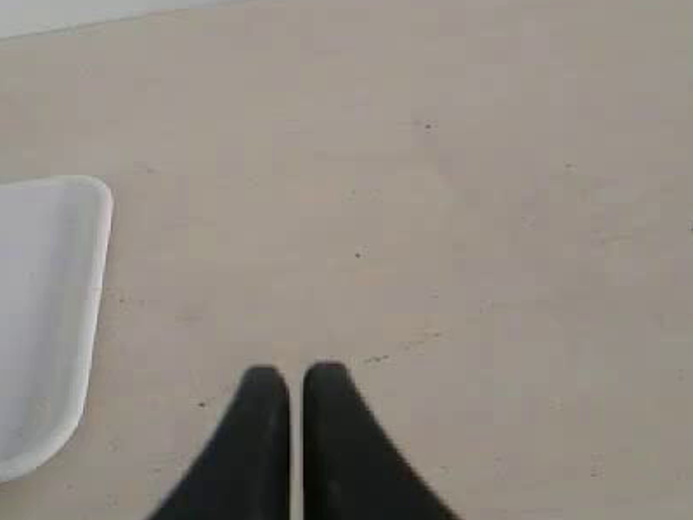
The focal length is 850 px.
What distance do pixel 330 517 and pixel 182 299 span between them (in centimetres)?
31.4

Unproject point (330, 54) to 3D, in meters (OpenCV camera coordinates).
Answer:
(-0.011, -0.135, 0.554)

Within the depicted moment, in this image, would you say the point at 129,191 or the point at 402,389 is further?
the point at 129,191

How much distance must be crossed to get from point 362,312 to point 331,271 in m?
0.03

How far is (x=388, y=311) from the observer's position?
373 mm

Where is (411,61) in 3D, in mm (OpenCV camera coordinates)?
(41, -126, 537)

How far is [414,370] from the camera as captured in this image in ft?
1.14

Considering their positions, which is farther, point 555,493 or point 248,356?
point 248,356

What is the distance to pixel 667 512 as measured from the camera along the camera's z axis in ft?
0.96

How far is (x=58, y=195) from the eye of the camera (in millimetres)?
455

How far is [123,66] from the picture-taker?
0.57 metres

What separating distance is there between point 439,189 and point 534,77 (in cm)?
12.3

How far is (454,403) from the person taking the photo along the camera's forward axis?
33.3cm

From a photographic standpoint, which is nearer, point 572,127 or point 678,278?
point 678,278

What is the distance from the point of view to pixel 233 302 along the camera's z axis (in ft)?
1.26

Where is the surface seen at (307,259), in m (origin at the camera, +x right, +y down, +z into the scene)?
(-0.018, 0.000, 0.403)

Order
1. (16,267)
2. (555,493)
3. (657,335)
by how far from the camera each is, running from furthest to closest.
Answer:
1. (16,267)
2. (657,335)
3. (555,493)

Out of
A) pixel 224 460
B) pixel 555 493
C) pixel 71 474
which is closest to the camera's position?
pixel 224 460

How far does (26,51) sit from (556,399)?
46.3 cm

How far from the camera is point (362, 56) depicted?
547mm

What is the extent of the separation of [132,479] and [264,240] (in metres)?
0.14

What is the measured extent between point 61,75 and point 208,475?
0.54 metres

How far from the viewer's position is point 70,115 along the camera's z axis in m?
0.53
